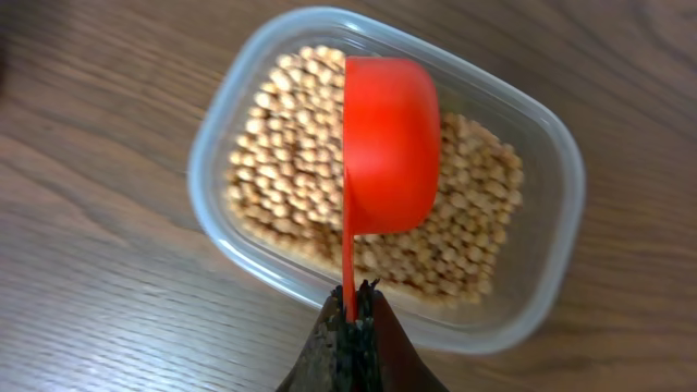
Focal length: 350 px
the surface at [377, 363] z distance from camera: 6.1 cm
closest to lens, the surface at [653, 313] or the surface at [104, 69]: The surface at [104, 69]
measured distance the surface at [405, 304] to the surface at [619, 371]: 17.2 cm
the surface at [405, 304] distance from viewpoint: 17.1 cm
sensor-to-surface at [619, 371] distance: 22.8 cm
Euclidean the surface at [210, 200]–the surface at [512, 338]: 13.5 cm
